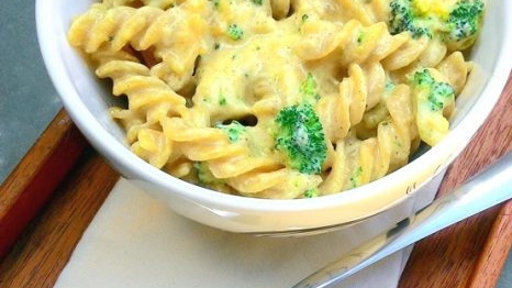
i need the depth for the green broccoli seen at 436,20
Answer in a sentence.

Measured from the camera, the green broccoli seen at 436,20 is 362 mm away.

Depth to the point at 95,78, please. Answer in a sentence.

The point at 95,78 appears at a camera distance of 360 mm.

Compute the depth of the point at 58,39 in camera coordinates. Answer in a sentence.

Seen from the camera, the point at 58,39 lies at a depth of 352 mm.

Looking at this photo, what's the depth of the point at 320,154? Answer in a sentence.

Seen from the camera, the point at 320,154 lies at a depth of 341 mm.

How far does the camera sit from the point at 397,99? Answer in a sentence.

Along the camera's viewing axis, the point at 397,99 is 351 mm out.

What distance separates the green broccoli seen at 436,20 from the point at 58,39? Answer in a sentence.

The distance separating the green broccoli seen at 436,20 and the point at 58,39 is roughly 119 mm.

